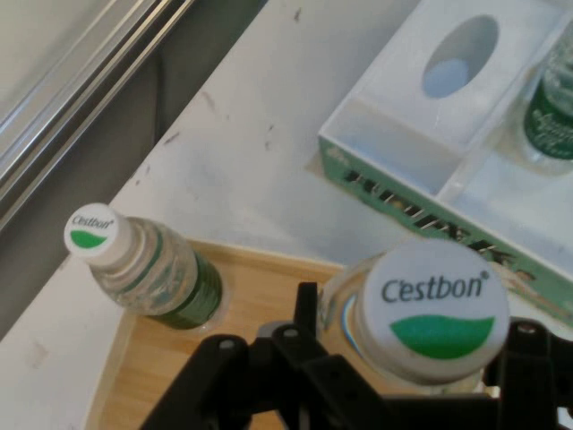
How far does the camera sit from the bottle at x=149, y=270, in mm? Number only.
325

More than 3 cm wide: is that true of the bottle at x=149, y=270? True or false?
True

